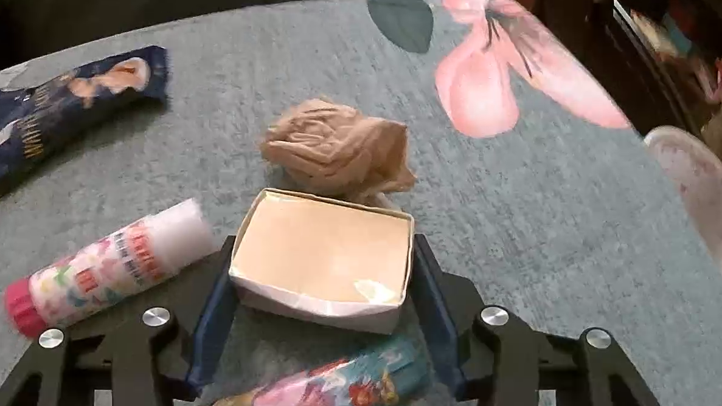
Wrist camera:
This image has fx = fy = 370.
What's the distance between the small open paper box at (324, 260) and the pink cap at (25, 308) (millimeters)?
around 108 millimeters

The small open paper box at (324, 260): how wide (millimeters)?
around 52 millimeters

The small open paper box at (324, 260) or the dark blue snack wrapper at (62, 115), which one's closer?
the small open paper box

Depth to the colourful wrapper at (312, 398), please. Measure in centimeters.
around 9.0 centimeters

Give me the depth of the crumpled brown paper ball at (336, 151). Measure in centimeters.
around 11.9 centimeters

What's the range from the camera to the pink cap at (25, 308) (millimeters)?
around 89 millimeters

